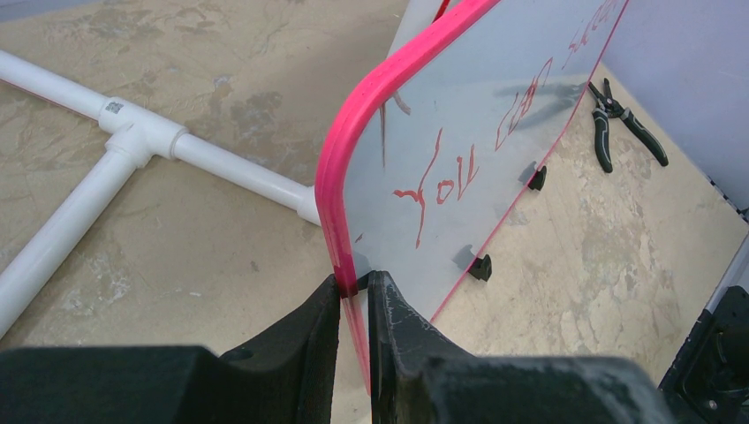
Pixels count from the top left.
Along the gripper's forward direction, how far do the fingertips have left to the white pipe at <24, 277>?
6.8 cm
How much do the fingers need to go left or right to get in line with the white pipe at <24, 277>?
25.1 cm to the left
